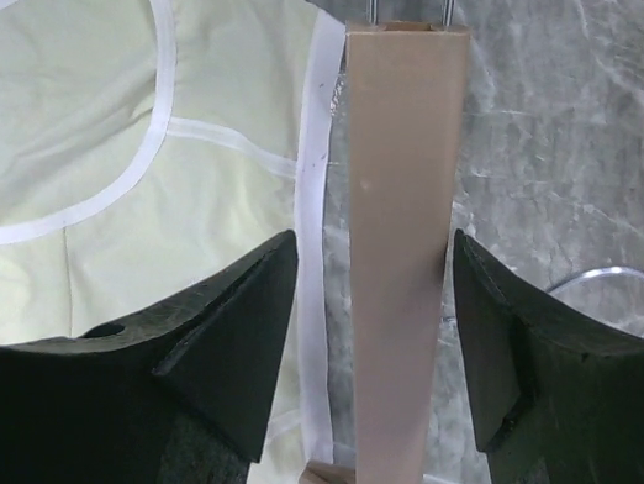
Q: If I want a cropped picture showing the bar seen at (399,138) without the underwear seen at (110,138), should I cut from the right or left side?
[A] right
[B] left
A: B
Q: If we want the underwear seen at (110,138) and the bar seen at (399,138) less likely to touch, which way should the bar seen at (399,138) be nudged sideways in the picture, left or right?
[A] left
[B] right
A: B
Q: If a photographer sorted just the bar seen at (399,138) and the underwear seen at (110,138) into near and far layers, would the underwear seen at (110,138) go in the foreground or the background?
[A] the background
[B] the foreground
A: A
